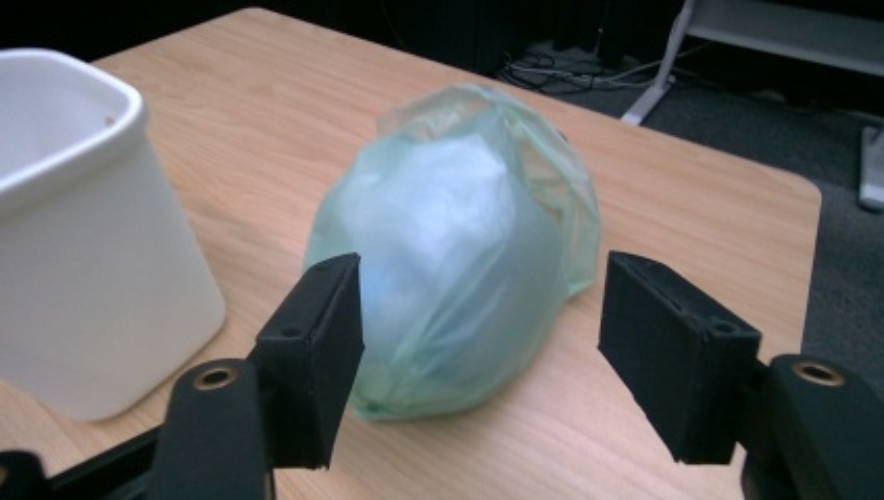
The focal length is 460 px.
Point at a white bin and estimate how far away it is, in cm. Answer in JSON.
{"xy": [111, 303], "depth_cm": 22.3}
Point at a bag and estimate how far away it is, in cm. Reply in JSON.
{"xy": [447, 296], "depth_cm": 18.5}
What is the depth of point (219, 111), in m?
0.497
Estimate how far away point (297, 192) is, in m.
0.403
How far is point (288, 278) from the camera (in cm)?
33.5
